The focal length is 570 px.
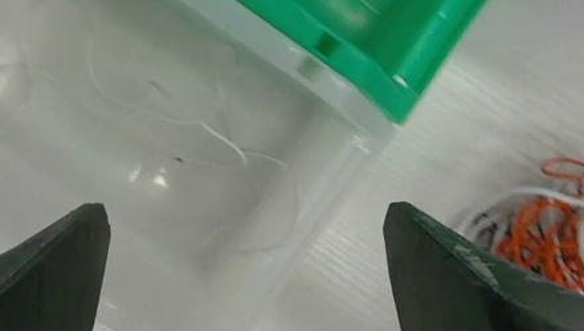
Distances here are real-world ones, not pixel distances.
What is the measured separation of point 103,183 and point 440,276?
0.650 feet

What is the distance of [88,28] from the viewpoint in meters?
0.25

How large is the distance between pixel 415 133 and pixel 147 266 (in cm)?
14.8

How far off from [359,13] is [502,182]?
0.11 m

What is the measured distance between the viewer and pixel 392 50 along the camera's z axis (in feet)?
0.79

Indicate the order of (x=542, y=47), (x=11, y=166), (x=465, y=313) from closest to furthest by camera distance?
(x=465, y=313) < (x=11, y=166) < (x=542, y=47)

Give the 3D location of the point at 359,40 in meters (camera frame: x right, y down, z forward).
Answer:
(0.031, -0.059, 0.269)

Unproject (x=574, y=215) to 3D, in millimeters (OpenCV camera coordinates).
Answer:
(130, 23, 276)

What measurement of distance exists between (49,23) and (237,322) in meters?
0.16

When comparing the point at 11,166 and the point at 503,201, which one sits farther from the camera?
the point at 503,201

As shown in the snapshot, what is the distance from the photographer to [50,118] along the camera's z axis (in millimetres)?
257

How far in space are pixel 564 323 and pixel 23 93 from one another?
0.800 feet

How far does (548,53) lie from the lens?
0.949 feet

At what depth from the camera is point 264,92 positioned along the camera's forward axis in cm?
27.0

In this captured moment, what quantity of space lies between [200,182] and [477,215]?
5.59 inches

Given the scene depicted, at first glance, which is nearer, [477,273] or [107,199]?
[477,273]

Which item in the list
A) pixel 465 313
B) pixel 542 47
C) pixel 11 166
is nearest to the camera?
pixel 465 313

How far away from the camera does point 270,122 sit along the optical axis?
0.899 feet

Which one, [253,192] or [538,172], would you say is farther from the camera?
[538,172]

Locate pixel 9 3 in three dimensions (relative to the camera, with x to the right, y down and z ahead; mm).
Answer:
(-126, -72, 243)

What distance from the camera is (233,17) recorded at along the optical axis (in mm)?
188

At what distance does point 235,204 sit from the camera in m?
0.28

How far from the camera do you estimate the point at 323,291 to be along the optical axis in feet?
0.98
